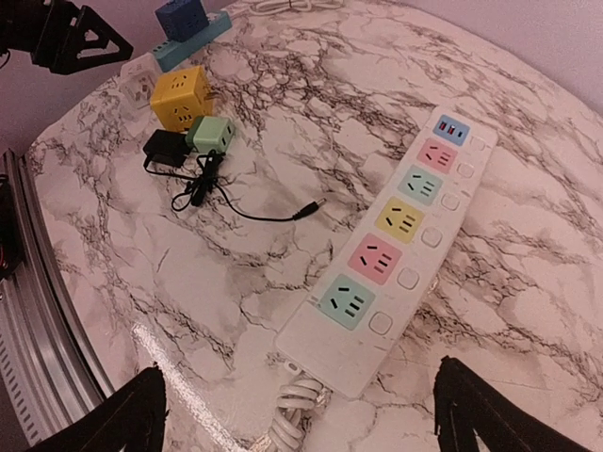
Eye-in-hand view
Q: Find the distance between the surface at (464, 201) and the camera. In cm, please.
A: 26.4 cm
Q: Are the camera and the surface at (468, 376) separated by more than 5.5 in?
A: nope
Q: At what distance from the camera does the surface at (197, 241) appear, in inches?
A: 12.4 in
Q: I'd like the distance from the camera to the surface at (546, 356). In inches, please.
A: 8.5 in
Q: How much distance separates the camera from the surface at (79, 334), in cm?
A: 28.3 cm
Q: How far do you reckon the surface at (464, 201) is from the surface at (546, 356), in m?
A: 0.166 m
